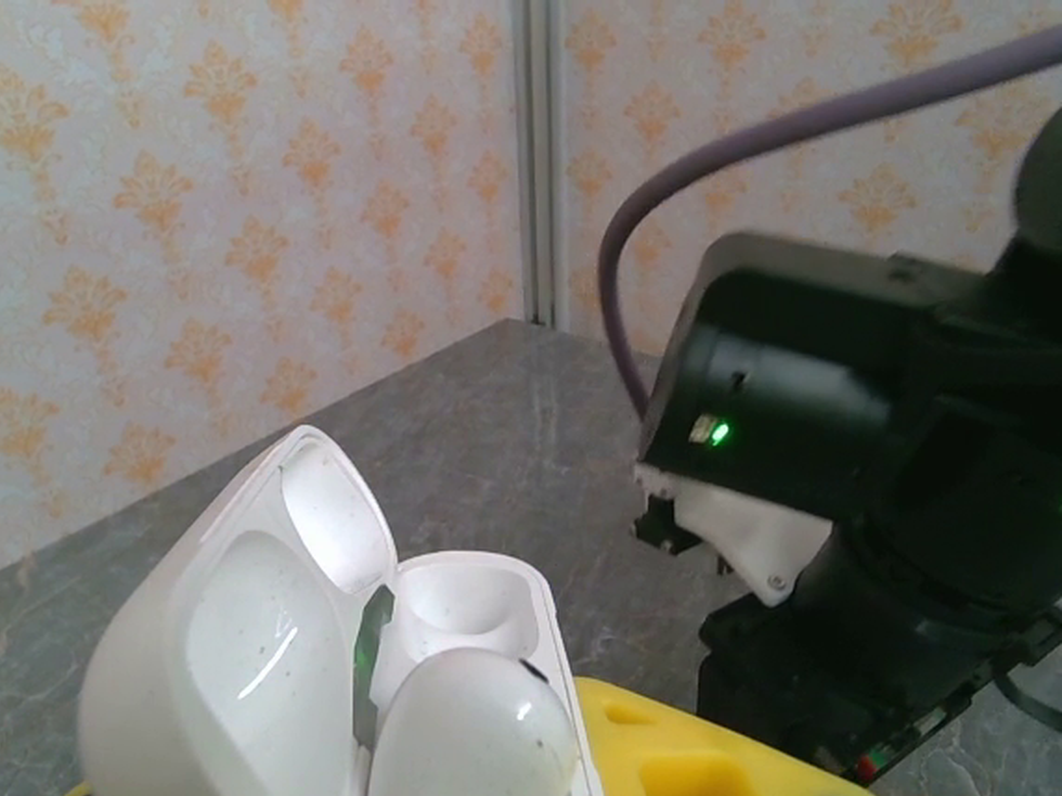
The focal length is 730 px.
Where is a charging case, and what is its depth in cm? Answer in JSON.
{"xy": [221, 759], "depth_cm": 5.0}
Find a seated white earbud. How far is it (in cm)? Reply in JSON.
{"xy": [478, 746], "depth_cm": 5.5}
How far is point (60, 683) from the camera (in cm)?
42.4
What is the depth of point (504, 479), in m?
0.57
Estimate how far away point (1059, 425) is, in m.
0.17
